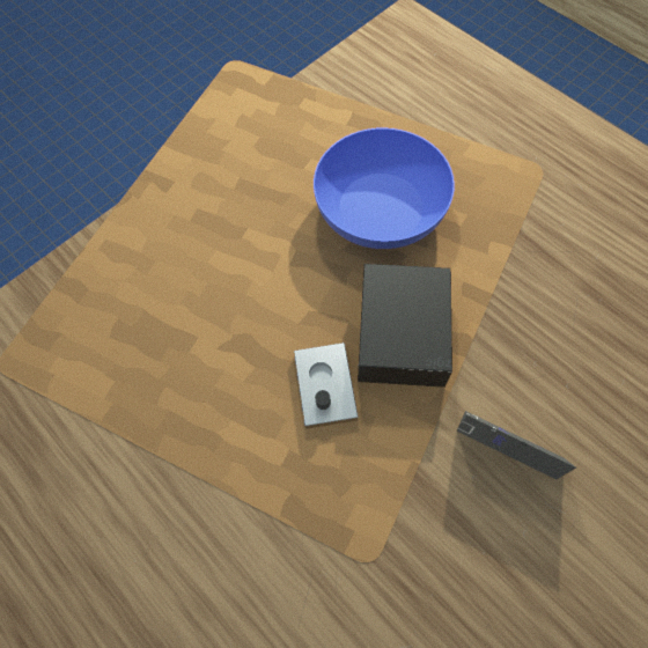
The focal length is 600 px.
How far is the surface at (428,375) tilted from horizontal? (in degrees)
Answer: 89
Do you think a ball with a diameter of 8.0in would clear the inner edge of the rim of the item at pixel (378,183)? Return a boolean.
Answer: false
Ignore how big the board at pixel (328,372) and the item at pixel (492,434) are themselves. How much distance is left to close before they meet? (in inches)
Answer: 3.2
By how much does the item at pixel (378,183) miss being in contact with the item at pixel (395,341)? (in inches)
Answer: 0.8
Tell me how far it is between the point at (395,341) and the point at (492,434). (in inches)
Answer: 4.1
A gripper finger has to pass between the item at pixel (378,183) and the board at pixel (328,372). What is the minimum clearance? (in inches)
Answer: 3.5
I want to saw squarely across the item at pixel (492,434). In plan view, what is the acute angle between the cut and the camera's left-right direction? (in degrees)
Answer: 58
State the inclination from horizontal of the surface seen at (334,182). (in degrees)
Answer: 45
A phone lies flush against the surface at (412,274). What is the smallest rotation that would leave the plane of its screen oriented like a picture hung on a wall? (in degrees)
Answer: 90
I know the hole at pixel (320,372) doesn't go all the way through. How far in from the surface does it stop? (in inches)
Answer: 0.3
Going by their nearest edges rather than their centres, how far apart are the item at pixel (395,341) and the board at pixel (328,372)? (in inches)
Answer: 0.2
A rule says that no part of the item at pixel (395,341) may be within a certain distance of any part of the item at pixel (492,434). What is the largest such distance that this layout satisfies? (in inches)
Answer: 1.0
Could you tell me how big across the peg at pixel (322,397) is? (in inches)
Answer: 0.5
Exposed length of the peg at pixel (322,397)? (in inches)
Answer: 0.5
